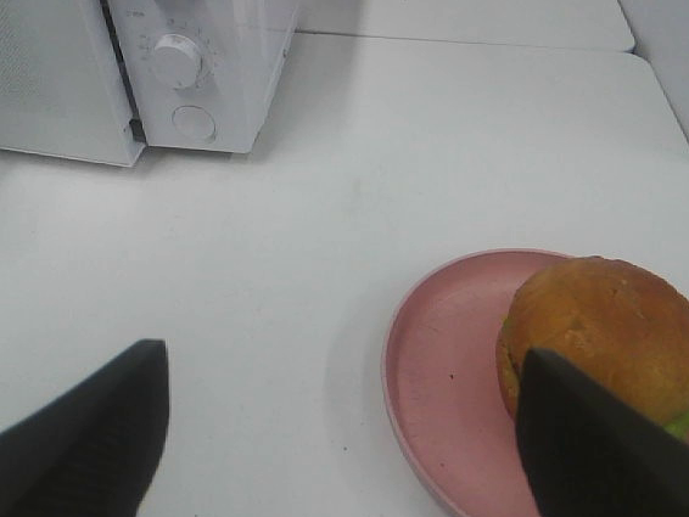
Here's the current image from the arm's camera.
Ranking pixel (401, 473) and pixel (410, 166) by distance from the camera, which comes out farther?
Pixel (410, 166).
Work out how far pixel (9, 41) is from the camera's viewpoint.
18.0 inches.
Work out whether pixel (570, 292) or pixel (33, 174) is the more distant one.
Pixel (33, 174).
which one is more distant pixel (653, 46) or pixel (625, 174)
Pixel (653, 46).
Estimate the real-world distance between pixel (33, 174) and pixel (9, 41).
4.6 inches.
